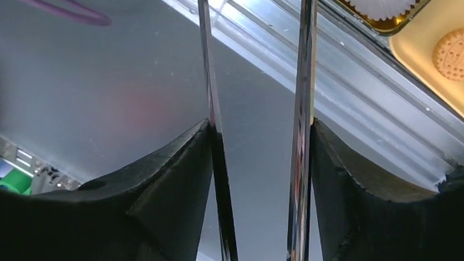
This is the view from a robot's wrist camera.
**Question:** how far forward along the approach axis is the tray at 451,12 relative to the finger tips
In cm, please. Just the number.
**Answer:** 13.6

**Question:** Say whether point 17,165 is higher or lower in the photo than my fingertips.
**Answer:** lower

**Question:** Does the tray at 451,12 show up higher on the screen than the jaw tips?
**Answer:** yes

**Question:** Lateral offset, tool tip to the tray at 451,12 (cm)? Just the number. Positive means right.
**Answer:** 15.0

